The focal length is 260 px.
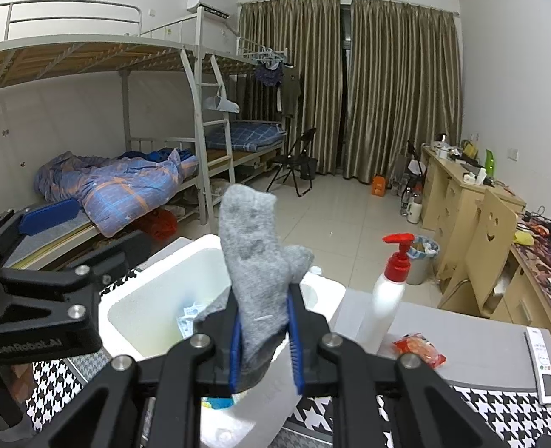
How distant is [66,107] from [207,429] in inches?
95.86

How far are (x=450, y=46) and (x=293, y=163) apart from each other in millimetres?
2790

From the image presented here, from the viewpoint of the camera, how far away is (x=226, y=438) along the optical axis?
0.10 m

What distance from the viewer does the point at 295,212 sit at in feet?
8.26

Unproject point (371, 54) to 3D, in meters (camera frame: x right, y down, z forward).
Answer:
(1.306, -2.243, 2.768)

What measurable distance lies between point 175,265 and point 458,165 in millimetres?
2420

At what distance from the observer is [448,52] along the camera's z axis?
90.80 inches

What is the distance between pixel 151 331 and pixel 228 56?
7.909 ft

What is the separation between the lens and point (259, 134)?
10.588ft

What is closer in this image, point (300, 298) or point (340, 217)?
point (300, 298)

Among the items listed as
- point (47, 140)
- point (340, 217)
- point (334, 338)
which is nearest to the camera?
point (334, 338)

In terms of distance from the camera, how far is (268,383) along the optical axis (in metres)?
0.14

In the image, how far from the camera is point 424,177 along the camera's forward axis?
8.286ft

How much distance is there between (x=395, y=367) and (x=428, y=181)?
9.071 feet

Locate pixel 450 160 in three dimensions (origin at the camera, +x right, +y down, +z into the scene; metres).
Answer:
(1.662, -0.599, 2.014)

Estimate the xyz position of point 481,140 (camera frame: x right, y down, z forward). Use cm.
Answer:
(216.4, -86.6, 198.0)

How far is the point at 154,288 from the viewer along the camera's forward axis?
0.744ft

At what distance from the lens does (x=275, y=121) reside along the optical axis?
3653 millimetres

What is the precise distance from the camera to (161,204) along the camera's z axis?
138.3 centimetres

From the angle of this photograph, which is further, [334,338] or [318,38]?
[318,38]

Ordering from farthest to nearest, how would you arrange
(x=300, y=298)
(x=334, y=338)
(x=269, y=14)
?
1. (x=269, y=14)
2. (x=300, y=298)
3. (x=334, y=338)

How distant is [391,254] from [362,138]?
1986 millimetres

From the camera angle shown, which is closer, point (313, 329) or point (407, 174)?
point (313, 329)
